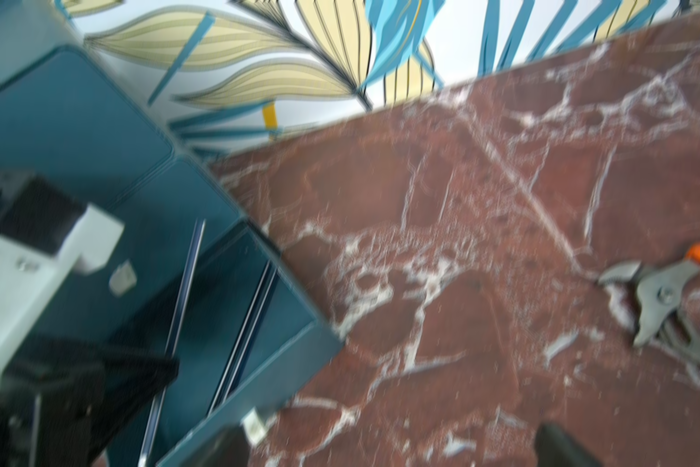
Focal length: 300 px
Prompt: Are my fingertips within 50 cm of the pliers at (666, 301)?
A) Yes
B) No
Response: A) Yes

